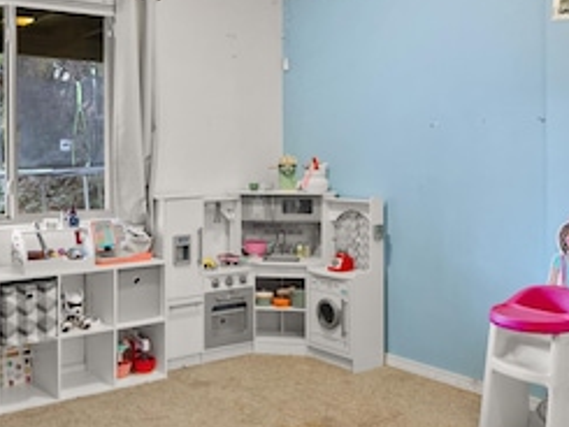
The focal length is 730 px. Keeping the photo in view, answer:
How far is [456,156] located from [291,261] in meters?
1.27

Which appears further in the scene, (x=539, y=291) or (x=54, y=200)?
(x=54, y=200)

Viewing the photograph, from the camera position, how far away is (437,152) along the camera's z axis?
4.24 metres

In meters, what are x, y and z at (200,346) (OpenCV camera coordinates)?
(-0.53, 0.81, 4.47)

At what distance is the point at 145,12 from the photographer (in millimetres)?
4218

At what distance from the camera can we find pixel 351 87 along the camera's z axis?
15.2ft

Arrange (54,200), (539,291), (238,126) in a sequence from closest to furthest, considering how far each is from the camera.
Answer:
(539,291) < (54,200) < (238,126)

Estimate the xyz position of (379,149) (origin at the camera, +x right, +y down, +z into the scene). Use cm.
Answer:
(56, -40, 452)

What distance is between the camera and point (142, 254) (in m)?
4.14

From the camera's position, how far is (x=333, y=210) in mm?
4677

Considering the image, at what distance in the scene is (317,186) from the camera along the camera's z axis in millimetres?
4716

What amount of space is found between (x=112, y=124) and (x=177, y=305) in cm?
115

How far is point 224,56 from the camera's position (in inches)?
188

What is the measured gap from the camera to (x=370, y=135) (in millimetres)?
4564

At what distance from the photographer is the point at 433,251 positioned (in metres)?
4.29

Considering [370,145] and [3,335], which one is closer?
[3,335]

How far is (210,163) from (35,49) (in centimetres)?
135

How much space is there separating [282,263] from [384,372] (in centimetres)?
90

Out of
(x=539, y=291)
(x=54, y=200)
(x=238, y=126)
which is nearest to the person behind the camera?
(x=539, y=291)

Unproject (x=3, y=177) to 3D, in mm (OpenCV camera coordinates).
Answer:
(-1579, -201, 3896)

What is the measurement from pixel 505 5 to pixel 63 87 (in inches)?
96.8

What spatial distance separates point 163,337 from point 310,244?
1284mm

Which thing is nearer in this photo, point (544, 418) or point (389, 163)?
point (544, 418)
